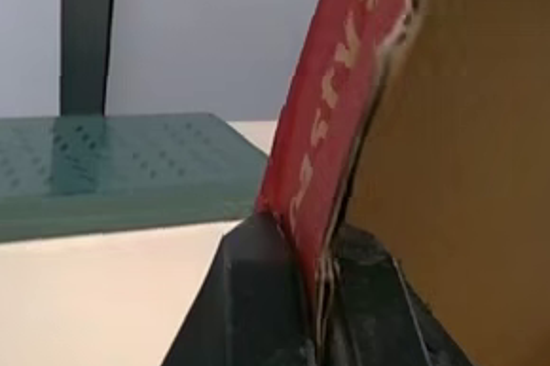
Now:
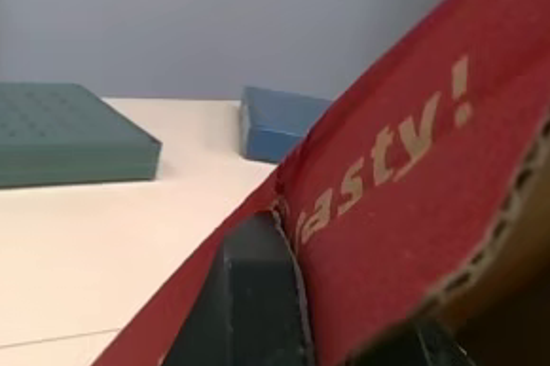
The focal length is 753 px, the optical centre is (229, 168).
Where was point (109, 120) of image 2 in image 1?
[241, 151]
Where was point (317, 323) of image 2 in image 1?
on the gripper
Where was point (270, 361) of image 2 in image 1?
on the gripper
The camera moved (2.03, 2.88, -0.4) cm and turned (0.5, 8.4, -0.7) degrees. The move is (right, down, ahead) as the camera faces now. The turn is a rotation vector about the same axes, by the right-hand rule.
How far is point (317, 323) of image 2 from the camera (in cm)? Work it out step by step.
In image 1: it moves with the camera, so can't triangulate
Estimated depth ≈ 7.2 cm
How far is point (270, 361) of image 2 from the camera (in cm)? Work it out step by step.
In image 1: it moves with the camera, so can't triangulate
Estimated depth ≈ 6.6 cm
